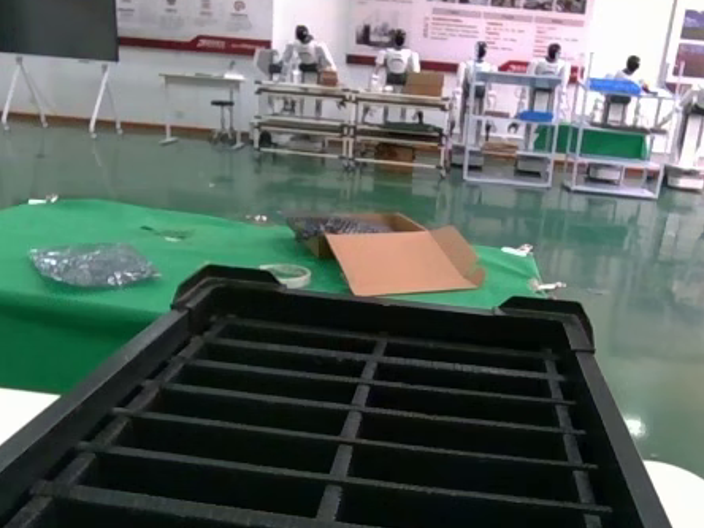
Question: How far into the scene is the surface at (197, 10), counting from the camera? (in centimeters) Use a full sentence.
Answer: From the lens, the surface at (197, 10) is about 704 cm away.

Question: I'm trying to figure out how much farther back the surface at (473, 30) is than the surface at (19, 492). Any idea? (in centimeters) Use a full sentence.
Answer: Behind the surface at (19, 492), at a greater camera distance, sits the surface at (473, 30), by 632 cm.

Question: Which sits closer to the camera, the surface at (200, 5) or the surface at (451, 192), in this frame? Use a full sentence.
Answer: Comparing how far the surface at (200, 5) and the surface at (451, 192) are from the camera, the nearer is the surface at (451, 192).

Question: Depth to the surface at (154, 32), please. (in centimeters) Use a full sentence.
Answer: From the lens, the surface at (154, 32) is about 716 cm away.

